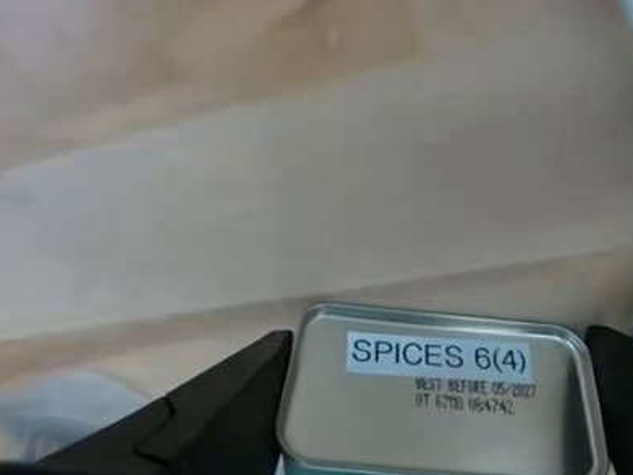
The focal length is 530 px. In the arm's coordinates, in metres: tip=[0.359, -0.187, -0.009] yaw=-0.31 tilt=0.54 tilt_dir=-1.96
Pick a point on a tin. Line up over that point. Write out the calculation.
Tin: at (441, 433)
Spot straight below the gripper: (438, 349)
Gap right in the image ≈ 0.000 m
Gap up in the image ≈ 0.007 m, after correcting for the viewing angle (in raw pixels, the point is below the landing spot)
Image right, in the arm's axes = (cos(yaw), sin(yaw)) = (cos(-0.31), sin(-0.31)) = (0.952, -0.305)
Image up, in the arm's axes = (-sin(yaw), cos(yaw)) = (0.305, 0.952)
Move = gap right * image right + gap up * image up = 0.000 * (0.952, -0.305) + 0.007 * (0.305, 0.952) = (0.002, 0.007) m
Target = tip + move = (0.359, -0.187) + (0.002, 0.007) = (0.361, -0.180) m
Distance to move = sqrt(0.002^2 + 0.007^2) = 0.007 m
Lined up to begin with (within 0.02 m)? 0.007 < 0.02, so yes
